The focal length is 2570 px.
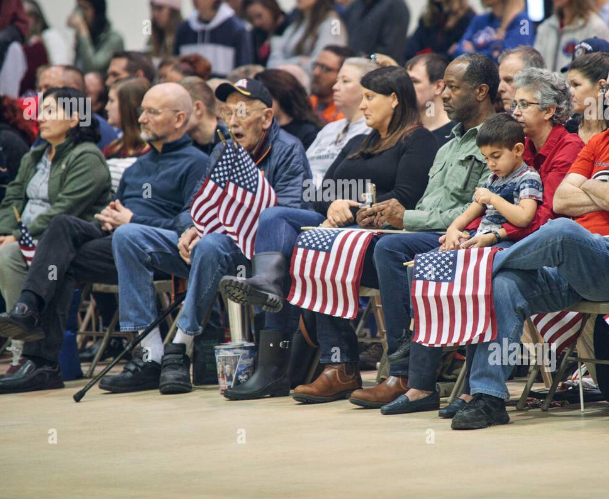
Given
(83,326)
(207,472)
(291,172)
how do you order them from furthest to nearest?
(83,326) → (291,172) → (207,472)

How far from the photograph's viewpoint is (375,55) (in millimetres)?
14641

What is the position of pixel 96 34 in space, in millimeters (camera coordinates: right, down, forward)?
(-1783, -1845, 22005)

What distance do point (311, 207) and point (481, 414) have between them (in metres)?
3.36

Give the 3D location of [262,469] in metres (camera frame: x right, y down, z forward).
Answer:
(-0.14, 0.74, 8.68)

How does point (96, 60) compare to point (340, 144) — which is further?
point (96, 60)

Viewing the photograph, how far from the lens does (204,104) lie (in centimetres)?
1505

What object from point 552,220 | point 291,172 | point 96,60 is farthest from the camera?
point 96,60

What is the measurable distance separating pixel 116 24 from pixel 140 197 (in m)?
15.6

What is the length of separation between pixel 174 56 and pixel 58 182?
5704 millimetres

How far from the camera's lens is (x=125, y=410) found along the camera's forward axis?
38.9 ft

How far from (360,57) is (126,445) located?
19.6 ft

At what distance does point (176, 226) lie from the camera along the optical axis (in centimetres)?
1375

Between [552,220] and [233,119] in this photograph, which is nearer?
[552,220]

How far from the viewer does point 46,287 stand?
43.9 feet

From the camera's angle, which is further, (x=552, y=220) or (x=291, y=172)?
(x=291, y=172)

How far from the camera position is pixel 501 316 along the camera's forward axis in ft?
34.2

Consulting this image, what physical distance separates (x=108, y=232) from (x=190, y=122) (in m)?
1.15

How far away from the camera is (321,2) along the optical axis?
19418 millimetres

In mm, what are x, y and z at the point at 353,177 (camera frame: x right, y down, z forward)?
(246, -357, 12760)

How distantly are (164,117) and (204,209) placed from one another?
4.53ft

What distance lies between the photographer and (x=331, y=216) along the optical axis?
12.5 meters

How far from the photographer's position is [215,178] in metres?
12.9
